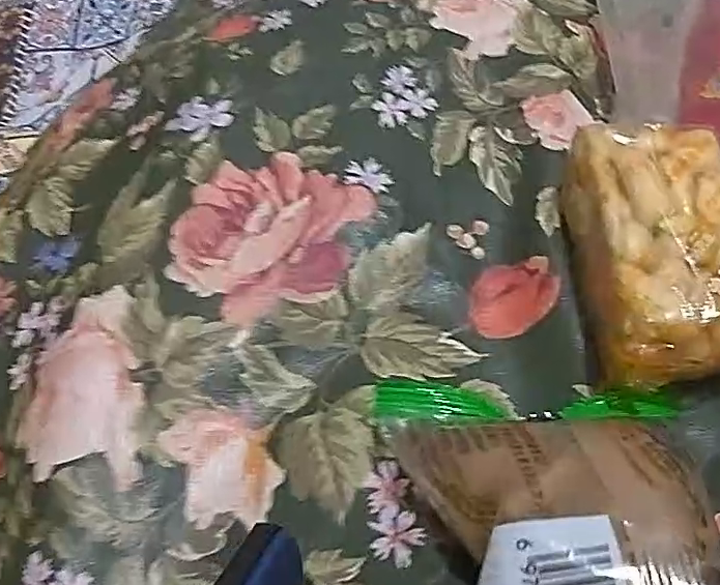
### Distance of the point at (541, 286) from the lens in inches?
7.0

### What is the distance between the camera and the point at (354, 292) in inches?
7.2

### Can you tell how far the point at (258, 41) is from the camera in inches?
9.4

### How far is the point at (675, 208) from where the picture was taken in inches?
5.9

